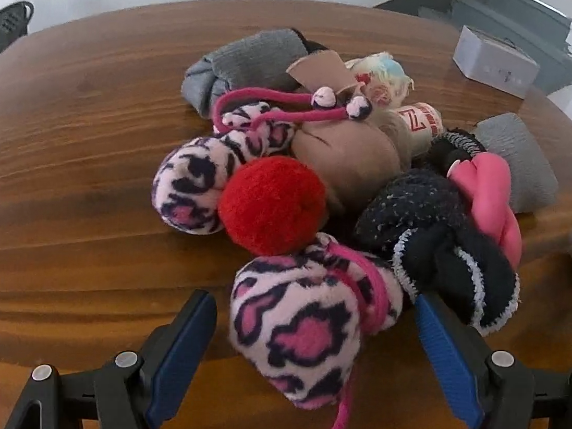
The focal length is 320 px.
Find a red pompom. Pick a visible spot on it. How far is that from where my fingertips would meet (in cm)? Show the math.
Where the fingertips would meet: pixel (313, 293), depth ≈ 13.1 cm
Red pompom: pixel (273, 205), depth ≈ 11.0 cm
Ahead = object depth − fingertip depth = 11.0 − 13.1 = -2.1 cm
Right of the fingertips ≈ -1.4 cm
Down from the fingertips ≈ -3.6 cm
Straight-line distance = √(ahead² + right² + down²) = √((-2.1)² + (-1.4)² + (-3.6)²) = 4.4 cm
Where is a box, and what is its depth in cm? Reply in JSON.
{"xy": [493, 62], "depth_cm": 34.5}
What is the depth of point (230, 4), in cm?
45.5
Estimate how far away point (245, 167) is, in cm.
11.9
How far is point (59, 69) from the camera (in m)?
0.264
